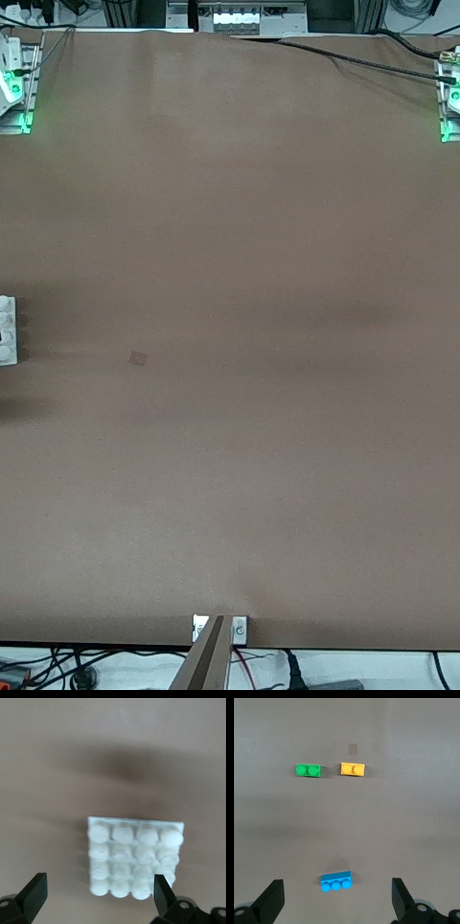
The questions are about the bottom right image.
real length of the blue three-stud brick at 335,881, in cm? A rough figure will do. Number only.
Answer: 10
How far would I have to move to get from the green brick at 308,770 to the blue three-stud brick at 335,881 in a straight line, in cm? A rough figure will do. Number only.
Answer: 34
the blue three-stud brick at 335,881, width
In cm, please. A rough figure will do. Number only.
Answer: 5
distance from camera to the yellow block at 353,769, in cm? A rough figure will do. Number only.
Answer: 49
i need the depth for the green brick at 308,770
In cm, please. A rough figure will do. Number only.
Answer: 48
